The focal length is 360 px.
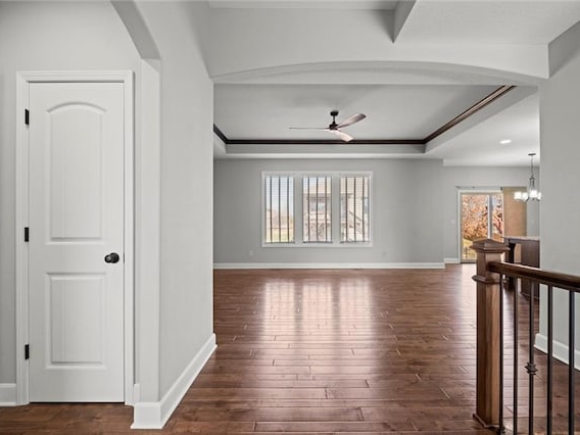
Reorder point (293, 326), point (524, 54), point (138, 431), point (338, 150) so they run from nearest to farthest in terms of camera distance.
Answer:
point (138, 431) → point (524, 54) → point (293, 326) → point (338, 150)

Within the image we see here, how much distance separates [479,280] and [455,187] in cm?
857

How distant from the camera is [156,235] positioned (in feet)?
6.62

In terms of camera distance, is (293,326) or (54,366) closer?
(54,366)

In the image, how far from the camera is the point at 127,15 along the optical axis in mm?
1742

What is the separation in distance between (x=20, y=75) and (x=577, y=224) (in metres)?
4.05

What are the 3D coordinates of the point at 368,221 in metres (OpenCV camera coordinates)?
(1.85, 0.08, 8.50)

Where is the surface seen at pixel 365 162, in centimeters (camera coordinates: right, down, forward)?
(176, -128, 844)

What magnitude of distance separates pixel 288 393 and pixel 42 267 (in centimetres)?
176

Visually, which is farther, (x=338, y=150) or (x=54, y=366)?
(x=338, y=150)

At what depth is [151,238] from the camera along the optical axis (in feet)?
6.62

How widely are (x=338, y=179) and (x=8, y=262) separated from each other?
6963mm

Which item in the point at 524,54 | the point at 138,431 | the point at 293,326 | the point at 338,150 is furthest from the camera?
the point at 338,150

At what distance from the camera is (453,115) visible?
5.98 meters

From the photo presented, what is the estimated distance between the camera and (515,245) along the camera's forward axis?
609 cm

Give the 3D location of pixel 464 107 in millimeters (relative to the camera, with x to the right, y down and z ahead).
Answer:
(2672, -1683, 5522)

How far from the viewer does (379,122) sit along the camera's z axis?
636cm

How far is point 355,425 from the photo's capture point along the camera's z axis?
2020mm

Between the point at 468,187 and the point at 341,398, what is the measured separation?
29.1 ft

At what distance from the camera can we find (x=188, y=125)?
8.34 feet

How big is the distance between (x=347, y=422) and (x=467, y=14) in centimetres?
284

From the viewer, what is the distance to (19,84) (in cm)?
223
